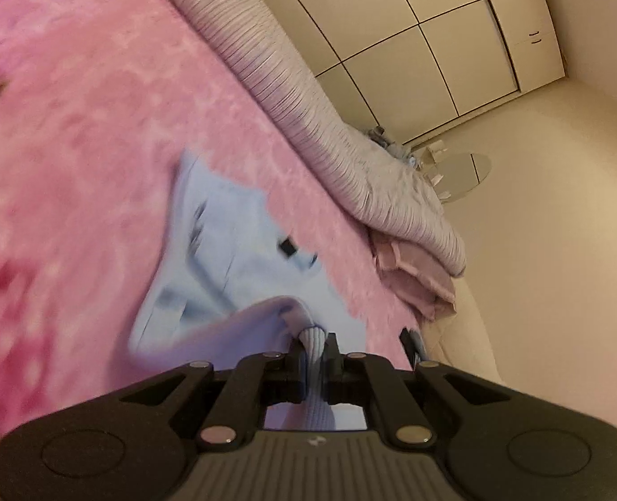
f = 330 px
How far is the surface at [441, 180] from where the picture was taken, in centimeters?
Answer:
Roughly 204.9 centimeters.
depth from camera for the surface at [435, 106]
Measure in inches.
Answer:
Roughly 84.6 inches.
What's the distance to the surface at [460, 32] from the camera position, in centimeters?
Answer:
The depth is 173.9 centimeters.
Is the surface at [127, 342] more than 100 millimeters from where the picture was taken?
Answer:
yes
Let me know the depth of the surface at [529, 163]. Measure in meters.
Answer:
1.743 meters.
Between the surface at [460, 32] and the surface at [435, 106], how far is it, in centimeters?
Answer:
Close to 61.0 centimeters.
